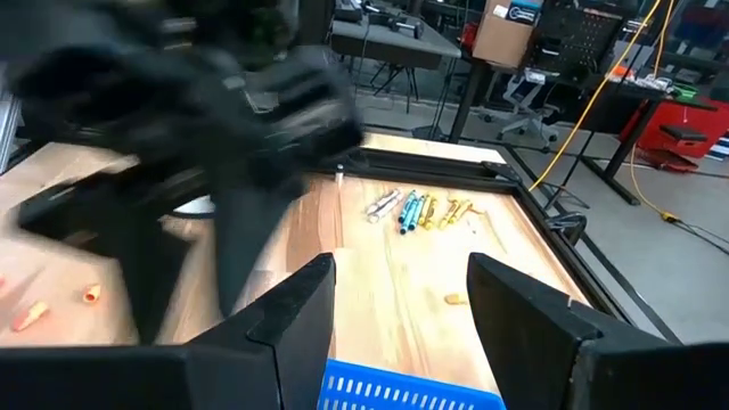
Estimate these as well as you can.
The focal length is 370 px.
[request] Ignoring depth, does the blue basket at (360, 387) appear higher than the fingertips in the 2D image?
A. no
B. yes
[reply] A
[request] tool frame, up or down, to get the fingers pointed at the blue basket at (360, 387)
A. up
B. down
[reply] B
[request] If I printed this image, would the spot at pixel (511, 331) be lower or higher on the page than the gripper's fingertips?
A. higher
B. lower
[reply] B
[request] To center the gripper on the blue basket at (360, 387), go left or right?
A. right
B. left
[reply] B
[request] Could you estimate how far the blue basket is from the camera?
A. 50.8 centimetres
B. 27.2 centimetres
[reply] B
